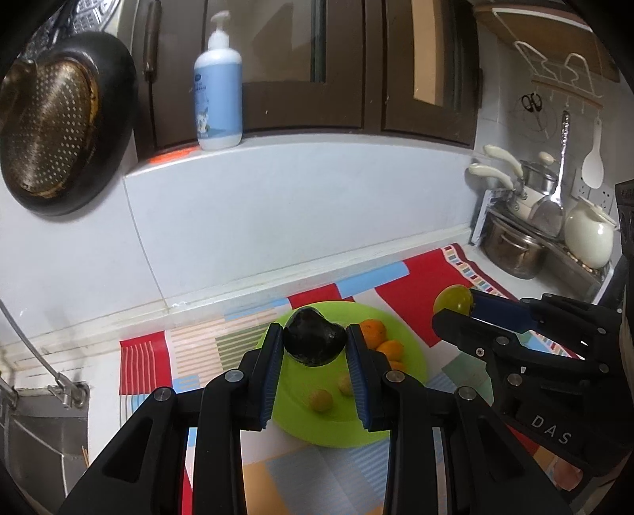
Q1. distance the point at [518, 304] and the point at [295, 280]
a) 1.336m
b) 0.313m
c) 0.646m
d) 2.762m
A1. b

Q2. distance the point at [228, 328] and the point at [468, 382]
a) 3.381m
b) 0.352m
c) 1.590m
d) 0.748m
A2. b

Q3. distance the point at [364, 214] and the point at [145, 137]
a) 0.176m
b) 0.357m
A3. b

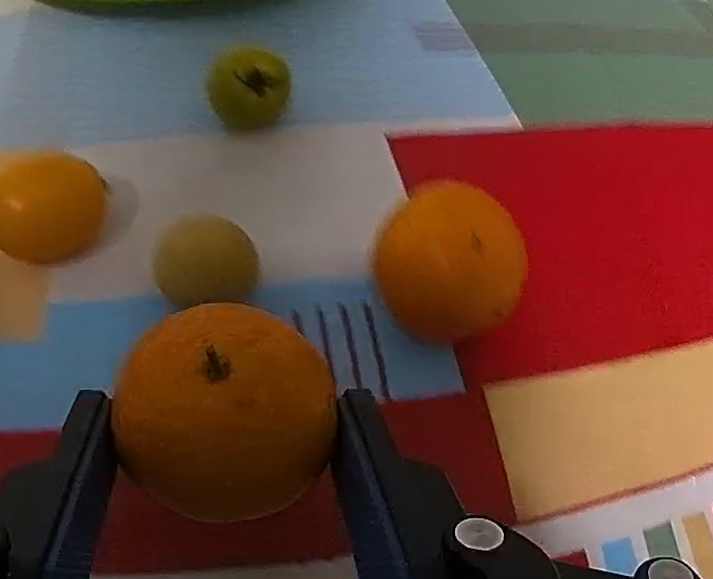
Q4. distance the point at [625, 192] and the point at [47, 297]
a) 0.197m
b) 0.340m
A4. a

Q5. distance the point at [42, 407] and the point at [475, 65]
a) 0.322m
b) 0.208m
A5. b

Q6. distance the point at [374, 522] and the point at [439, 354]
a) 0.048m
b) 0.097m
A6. b

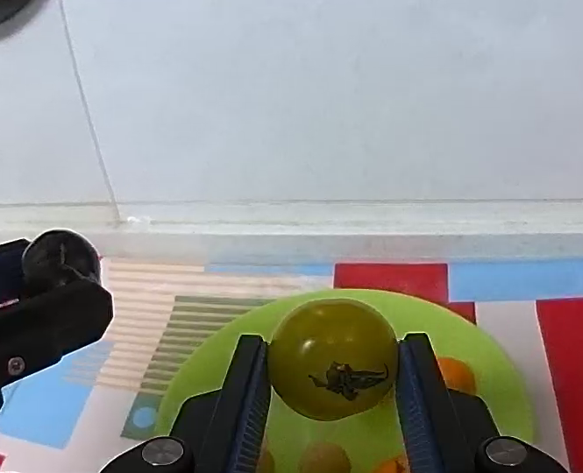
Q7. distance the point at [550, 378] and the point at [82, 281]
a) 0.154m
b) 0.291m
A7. b

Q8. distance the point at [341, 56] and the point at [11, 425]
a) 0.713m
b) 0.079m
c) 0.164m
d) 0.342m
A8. d

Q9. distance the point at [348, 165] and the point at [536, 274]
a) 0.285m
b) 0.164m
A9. b

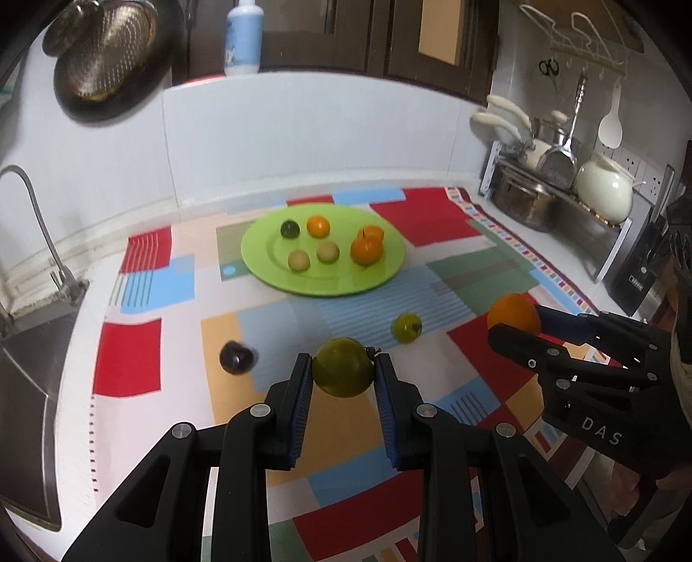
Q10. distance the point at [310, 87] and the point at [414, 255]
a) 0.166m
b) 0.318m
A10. b

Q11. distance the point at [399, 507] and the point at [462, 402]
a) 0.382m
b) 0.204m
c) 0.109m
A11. c

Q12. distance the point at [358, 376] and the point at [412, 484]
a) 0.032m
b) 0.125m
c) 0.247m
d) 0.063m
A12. b

